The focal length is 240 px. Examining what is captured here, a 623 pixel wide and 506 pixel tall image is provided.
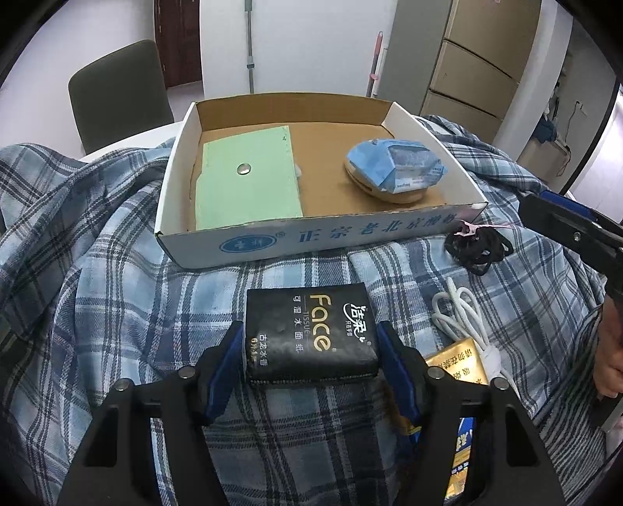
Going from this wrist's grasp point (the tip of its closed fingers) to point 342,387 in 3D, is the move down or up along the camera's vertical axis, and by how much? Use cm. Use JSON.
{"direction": "down", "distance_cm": 3.1}

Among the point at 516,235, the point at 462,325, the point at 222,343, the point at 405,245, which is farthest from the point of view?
the point at 516,235

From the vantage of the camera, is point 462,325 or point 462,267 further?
point 462,267

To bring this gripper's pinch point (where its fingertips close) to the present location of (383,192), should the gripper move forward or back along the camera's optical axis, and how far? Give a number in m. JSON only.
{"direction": "forward", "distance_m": 0.046}

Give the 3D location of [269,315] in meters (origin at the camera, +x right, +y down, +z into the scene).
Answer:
(-0.020, 0.025, 0.112)

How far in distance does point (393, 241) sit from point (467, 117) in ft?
3.637

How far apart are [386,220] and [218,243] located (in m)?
0.099

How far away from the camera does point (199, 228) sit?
14.1 centimetres

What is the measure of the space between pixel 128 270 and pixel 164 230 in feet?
0.133

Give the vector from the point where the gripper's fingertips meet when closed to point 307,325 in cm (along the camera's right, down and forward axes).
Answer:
(-0.2, -0.6, -2.1)

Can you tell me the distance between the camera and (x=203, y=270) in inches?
5.40

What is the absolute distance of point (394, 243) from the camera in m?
0.162

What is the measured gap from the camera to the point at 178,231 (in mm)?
132

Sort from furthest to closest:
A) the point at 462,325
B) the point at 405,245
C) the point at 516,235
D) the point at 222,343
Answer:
the point at 516,235
the point at 405,245
the point at 462,325
the point at 222,343

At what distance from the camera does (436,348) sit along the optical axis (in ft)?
0.410

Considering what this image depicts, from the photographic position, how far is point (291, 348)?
0.103 m

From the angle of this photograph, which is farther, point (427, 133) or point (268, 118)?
point (268, 118)

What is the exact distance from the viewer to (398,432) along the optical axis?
0.310 ft

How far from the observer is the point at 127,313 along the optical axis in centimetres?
11.3

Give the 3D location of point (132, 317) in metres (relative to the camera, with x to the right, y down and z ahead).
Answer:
(-0.108, 0.033, 0.113)

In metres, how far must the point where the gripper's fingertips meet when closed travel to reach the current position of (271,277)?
0.038

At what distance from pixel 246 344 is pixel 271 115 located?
241 mm

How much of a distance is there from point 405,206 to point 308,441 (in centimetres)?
18.9

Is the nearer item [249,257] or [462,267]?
[249,257]

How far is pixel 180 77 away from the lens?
2.320m

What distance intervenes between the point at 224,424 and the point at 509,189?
1.343 ft

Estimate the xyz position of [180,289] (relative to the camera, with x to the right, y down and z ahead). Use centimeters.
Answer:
(-7.9, 1.6, 12.8)
